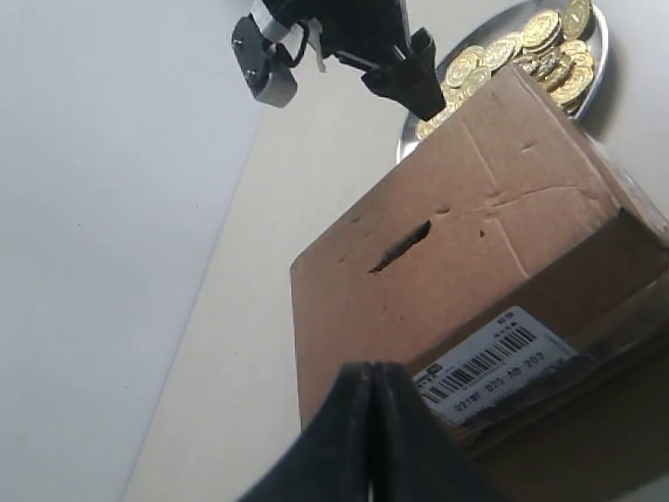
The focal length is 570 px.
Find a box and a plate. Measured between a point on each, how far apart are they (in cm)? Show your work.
Box: at (503, 265), depth: about 25.3 cm
Plate: at (510, 20), depth: about 51.1 cm
Offset across the image: about 21.9 cm
Depth offset = 51.1 - 25.3 = 25.8 cm
Total distance = sqrt(offset across the image^2 + depth offset^2) = sqrt(21.9^2 + 25.8^2) = 33.8 cm
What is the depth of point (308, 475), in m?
0.075
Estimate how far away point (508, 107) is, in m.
0.300
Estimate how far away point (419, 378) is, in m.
0.272
